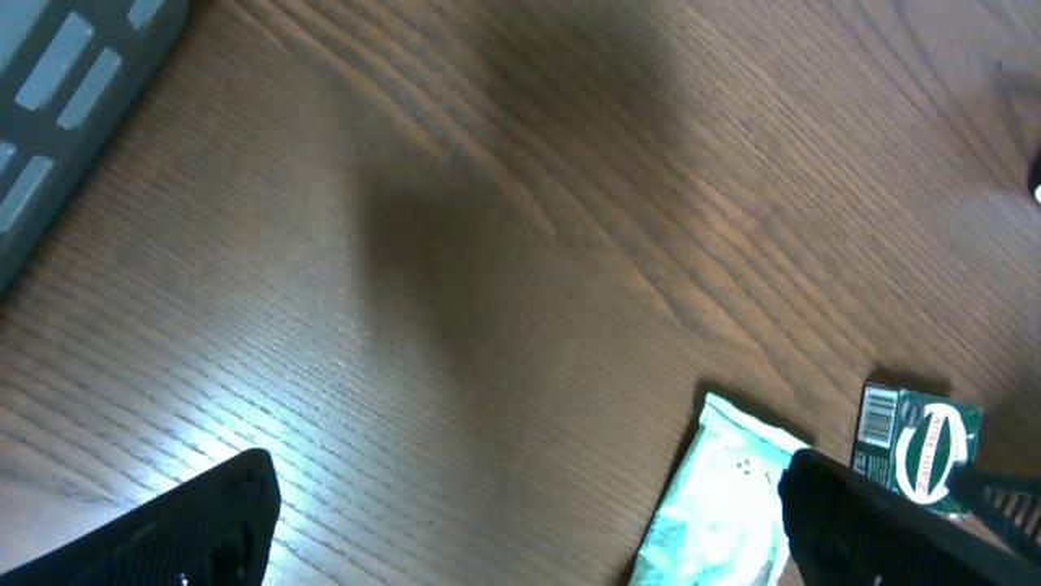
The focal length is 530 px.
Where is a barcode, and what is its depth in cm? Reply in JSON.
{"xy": [880, 399], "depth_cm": 29.1}
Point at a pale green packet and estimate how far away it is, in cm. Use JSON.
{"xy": [718, 539], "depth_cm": 24.0}
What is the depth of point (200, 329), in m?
0.206
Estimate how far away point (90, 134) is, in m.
0.169
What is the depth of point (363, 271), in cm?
22.3
